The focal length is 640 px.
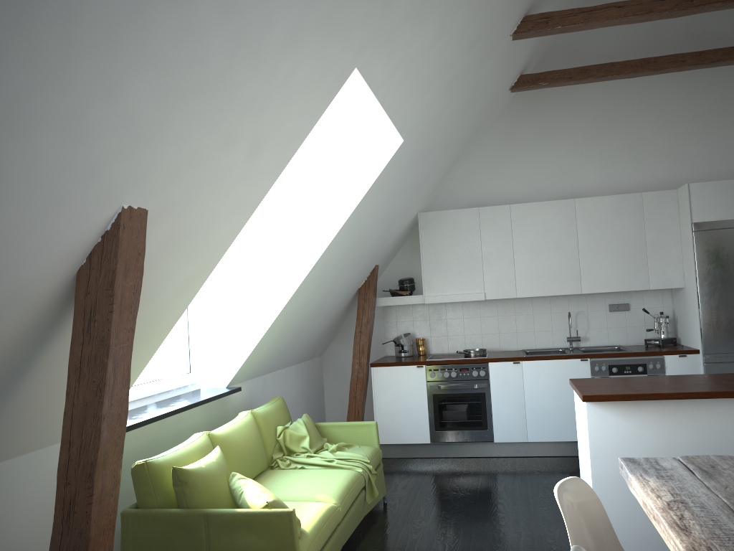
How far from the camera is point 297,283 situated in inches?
176

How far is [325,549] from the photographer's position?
3.16 m

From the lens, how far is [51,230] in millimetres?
1892

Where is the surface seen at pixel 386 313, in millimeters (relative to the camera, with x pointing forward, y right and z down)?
(6843, 212, 413)

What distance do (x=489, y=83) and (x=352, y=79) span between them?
2607 mm

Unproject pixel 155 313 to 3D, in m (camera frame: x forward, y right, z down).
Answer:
(2.84, -0.95, 0.17)

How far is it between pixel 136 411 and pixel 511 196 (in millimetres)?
4385

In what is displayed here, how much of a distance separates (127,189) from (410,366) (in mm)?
4274

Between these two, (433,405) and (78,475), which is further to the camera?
(433,405)

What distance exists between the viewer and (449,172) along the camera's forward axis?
6369 millimetres

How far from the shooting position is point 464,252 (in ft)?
20.4

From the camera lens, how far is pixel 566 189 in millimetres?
6490

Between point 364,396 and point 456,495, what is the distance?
1692mm

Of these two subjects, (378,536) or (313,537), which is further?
(378,536)

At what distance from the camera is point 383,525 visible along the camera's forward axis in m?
4.26

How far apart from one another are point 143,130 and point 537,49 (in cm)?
507

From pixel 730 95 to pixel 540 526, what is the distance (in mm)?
4658

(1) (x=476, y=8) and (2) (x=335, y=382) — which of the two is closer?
(1) (x=476, y=8)

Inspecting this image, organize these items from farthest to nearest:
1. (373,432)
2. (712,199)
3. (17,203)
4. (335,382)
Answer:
(335,382), (712,199), (373,432), (17,203)

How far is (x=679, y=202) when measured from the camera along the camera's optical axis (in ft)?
19.0

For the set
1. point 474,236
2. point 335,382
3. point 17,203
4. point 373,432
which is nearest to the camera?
point 17,203

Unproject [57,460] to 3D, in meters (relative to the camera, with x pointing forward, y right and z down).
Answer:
(2.85, -1.38, 0.83)

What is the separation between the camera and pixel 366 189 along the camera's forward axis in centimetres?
439
